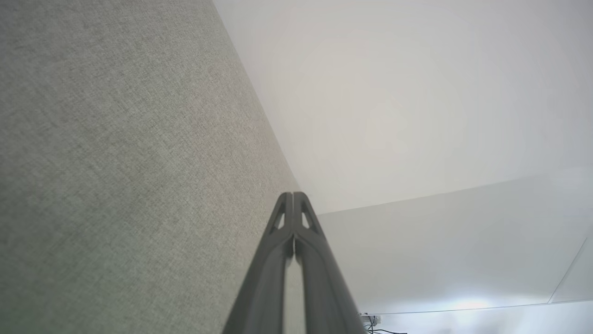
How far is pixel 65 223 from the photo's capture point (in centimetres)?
10.9

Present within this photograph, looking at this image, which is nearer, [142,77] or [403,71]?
[142,77]

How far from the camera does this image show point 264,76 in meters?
0.567

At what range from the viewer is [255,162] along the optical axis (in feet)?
1.044

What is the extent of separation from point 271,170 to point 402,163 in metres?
0.470

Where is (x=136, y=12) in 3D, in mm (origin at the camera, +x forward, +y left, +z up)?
(175, 130, 133)

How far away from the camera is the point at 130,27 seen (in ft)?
0.547

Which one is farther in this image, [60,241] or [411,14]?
[411,14]

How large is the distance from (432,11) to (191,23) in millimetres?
466

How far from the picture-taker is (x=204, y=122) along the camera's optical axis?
22.8 centimetres

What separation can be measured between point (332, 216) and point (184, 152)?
705 millimetres

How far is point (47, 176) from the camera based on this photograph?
105 mm

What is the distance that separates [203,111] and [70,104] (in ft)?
0.392

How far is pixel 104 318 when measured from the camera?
116 mm

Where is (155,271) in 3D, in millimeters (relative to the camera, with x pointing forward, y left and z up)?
(147, 94, -63)

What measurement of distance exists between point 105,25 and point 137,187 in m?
0.114

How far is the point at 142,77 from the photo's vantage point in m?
0.166

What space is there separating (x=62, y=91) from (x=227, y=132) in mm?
156

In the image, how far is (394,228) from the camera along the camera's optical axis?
0.784 m

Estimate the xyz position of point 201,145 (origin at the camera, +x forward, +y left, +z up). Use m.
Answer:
(0.213, 0.090, 0.030)

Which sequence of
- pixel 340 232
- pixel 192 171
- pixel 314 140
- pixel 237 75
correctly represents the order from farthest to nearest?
pixel 340 232 > pixel 314 140 > pixel 237 75 > pixel 192 171

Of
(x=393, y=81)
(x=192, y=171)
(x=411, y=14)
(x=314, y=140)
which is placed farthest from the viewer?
(x=314, y=140)

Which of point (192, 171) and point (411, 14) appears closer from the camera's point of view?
point (192, 171)
